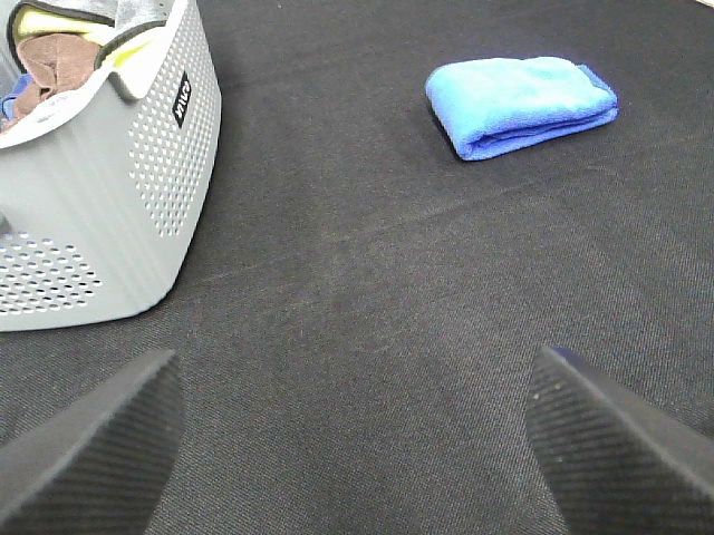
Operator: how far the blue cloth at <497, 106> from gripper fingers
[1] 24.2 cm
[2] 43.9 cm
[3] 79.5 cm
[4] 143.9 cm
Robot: 2
